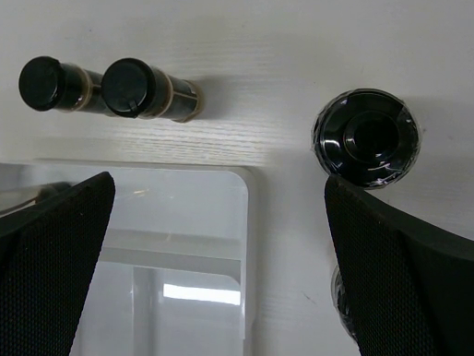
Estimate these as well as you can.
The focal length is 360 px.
Side to side, the width of the short black-capped bottle near (136, 90) is about 37mm.
For the white divided tray versus the short dark bottle near (366, 137), closer to the camera is the short dark bottle.
The distance of the short black-capped bottle near (136, 90) from the white divided tray near (171, 294) is about 208mm.
